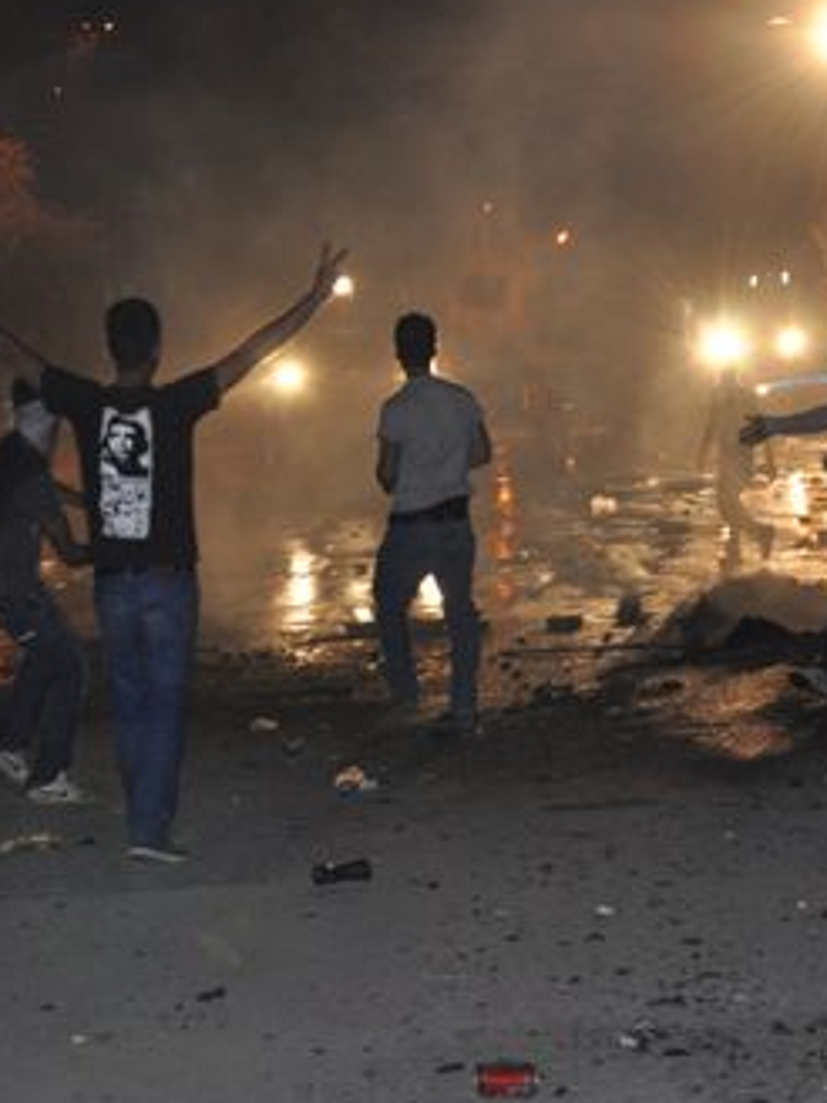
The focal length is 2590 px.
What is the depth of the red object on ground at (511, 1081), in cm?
513.3
